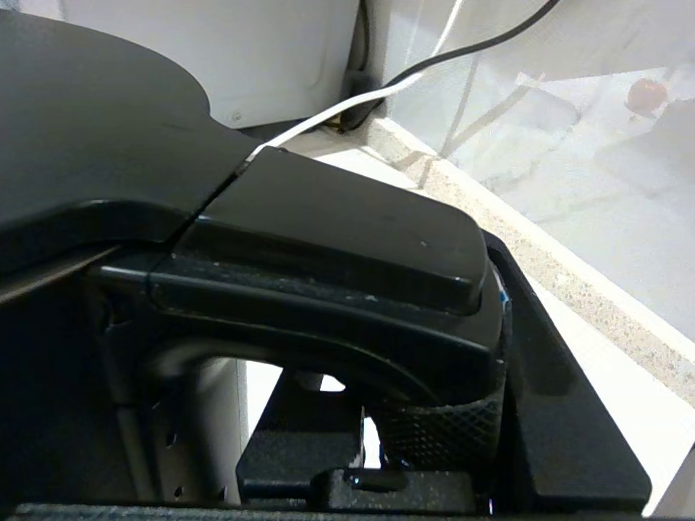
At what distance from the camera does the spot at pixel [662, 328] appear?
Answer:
approx. 418 mm
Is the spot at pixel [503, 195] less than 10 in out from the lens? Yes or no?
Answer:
no
